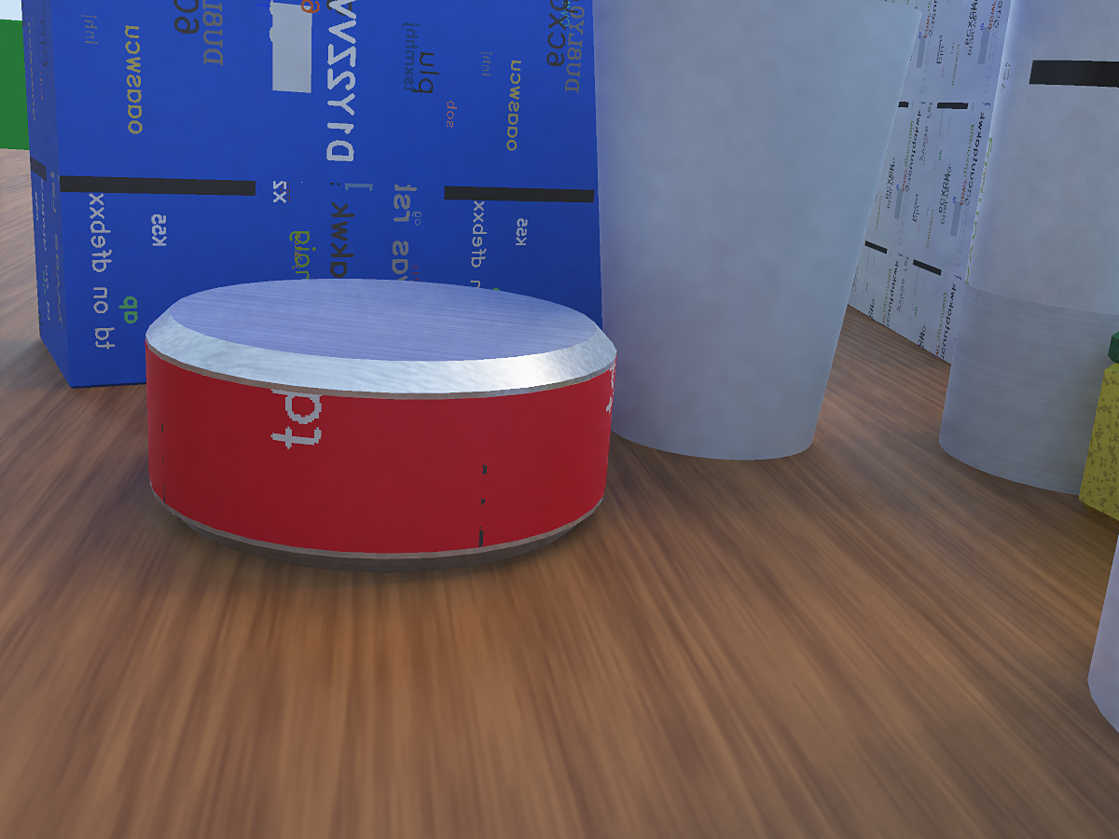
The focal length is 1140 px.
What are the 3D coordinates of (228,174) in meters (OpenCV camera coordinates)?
(-0.081, -0.060, 0.279)

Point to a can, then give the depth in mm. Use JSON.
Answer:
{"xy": [378, 421], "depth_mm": 172}

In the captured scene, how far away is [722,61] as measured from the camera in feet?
0.738

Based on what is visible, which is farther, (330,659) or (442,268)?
(442,268)

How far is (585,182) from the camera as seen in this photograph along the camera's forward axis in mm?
329

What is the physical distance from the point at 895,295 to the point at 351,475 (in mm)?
301

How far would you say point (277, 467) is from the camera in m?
0.175

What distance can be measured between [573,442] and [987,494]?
10.5 centimetres

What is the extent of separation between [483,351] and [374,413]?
2.2 cm

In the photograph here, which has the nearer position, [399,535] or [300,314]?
[399,535]

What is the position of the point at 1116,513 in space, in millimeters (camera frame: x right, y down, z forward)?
(112, 19, 228)

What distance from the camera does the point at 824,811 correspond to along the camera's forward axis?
128 millimetres

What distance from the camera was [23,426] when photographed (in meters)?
0.244

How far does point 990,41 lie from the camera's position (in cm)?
35.5

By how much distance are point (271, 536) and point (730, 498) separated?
0.095 metres

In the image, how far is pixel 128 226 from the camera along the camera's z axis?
0.270 meters

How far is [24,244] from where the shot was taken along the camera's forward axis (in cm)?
48.5
